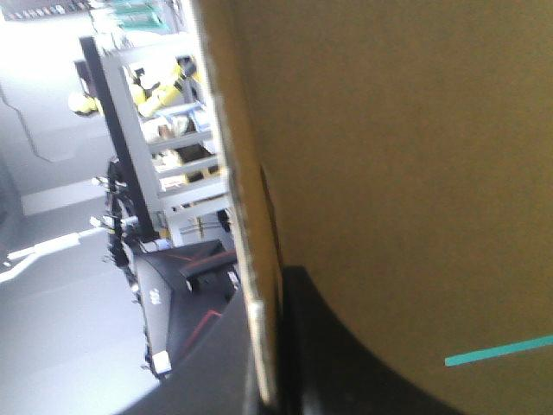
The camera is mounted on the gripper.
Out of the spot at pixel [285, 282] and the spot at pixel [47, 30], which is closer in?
The spot at pixel [285, 282].
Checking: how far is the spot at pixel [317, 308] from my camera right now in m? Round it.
The depth is 0.1 m.
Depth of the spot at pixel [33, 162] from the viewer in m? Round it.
The camera is 4.2 m from the spot at pixel [33, 162].
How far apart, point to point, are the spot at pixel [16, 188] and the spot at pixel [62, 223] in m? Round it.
Roughly 0.5 m.
